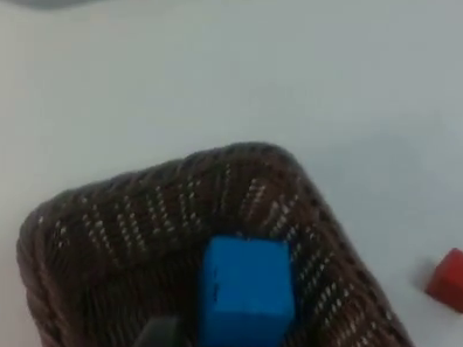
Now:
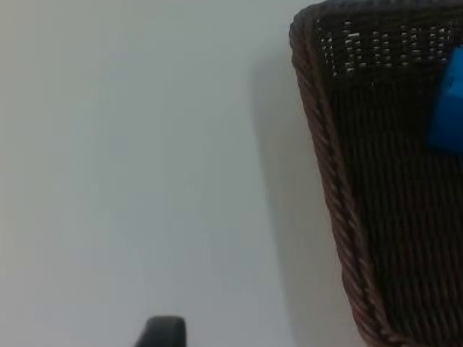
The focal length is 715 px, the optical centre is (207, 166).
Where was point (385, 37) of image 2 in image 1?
[132, 218]
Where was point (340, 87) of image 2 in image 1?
[91, 280]
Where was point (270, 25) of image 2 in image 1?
out of view
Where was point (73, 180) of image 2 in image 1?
out of view
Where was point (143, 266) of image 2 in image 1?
out of view
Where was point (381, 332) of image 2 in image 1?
out of view
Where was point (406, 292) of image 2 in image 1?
out of view
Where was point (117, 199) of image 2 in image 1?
out of view
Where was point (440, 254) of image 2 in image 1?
out of view
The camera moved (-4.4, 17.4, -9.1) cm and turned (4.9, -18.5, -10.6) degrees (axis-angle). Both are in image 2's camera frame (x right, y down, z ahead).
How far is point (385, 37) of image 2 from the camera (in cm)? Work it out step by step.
Same point in image 1: (132, 218)
Lens distortion: small
Corrected for the turn = (132, 218) rotated by (-4.9, 18.5, 10.6) degrees = (350, 288)
Shift in y = 288 − 37 = 251 px
Pixels from centre = 288 − 166 = 122 px
Depth = (focal length × move down − pixels from centre × move ahead) ÷ shift = (715 × 17.4 − 122 × (-9.1)) ÷ 251 = (12441 − (-1110.2)) ÷ 251 = 13551.2 ÷ 251 = 54.0 cm
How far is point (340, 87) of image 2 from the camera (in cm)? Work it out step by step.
Same point in image 1: (91, 280)
Lens distortion: small
Corrected for the turn = (91, 280) rotated by (-4.9, 18.5, 10.6) degrees = (298, 341)
Shift in y = 341 − 87 = 254 px
Pixels from centre = 341 − 166 = 175 px
Depth = (focal length × move down − pixels from centre × move ahead) ÷ shift = (715 × 17.4 − 175 × (-9.1)) ÷ 254 = (12441 − (-1592.5)) ÷ 254 = 14033.5 ÷ 254 = 55.2 cm
